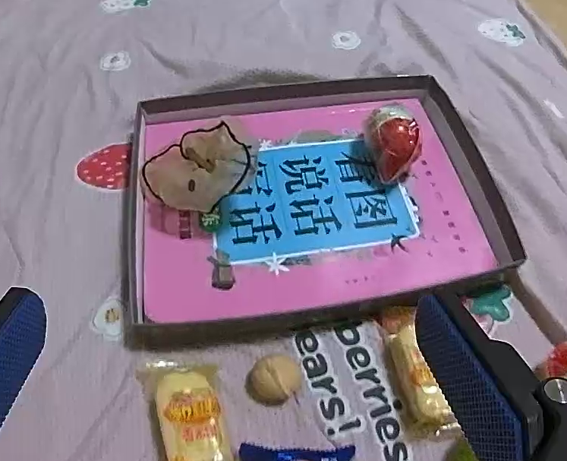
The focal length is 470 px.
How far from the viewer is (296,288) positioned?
359 mm

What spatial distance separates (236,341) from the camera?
338 millimetres

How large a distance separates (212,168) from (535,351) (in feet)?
0.973

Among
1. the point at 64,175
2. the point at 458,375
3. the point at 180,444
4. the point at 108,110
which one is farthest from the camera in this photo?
the point at 108,110

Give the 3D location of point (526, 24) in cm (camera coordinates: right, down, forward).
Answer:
(36.8, -28.4, 57.7)

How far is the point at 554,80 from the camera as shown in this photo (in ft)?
1.670

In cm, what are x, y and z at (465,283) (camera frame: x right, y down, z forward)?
(14.0, 4.4, 34.2)

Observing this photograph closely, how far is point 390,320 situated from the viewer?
345 mm

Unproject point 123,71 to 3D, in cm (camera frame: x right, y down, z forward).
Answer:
(-17.8, -17.6, 48.1)

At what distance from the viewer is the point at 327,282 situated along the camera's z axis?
1.190 ft

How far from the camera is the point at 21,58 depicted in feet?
1.613

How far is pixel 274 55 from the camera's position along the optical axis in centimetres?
49.8

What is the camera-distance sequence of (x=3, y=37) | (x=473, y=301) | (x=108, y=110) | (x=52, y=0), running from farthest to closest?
(x=52, y=0), (x=3, y=37), (x=108, y=110), (x=473, y=301)

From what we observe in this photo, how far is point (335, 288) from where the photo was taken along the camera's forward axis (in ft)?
1.179

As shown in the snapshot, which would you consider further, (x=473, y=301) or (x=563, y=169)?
(x=563, y=169)

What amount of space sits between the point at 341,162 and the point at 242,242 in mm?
123

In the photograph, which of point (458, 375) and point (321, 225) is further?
point (321, 225)

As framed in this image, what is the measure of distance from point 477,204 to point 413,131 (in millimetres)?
90

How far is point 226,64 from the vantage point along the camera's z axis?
48.5 centimetres

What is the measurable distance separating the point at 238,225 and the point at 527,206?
0.269 m

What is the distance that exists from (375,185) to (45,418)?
0.331 metres

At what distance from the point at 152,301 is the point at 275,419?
0.127 metres

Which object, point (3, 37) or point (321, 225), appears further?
point (3, 37)
